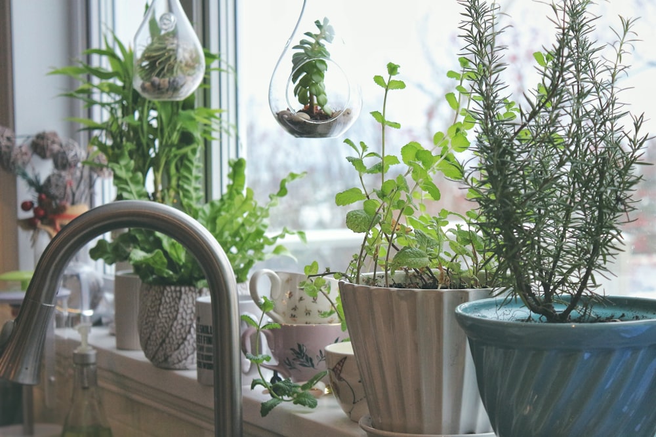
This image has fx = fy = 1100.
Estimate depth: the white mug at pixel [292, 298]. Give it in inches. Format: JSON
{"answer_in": 53.6}
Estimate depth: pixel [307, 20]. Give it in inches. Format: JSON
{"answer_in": 46.2}
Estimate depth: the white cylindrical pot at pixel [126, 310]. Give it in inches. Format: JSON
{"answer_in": 66.7}
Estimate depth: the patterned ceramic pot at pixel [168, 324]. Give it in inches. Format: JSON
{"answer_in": 59.0}
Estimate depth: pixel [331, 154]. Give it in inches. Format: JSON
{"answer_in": 63.5}
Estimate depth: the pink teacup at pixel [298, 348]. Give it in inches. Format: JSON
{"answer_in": 52.1}
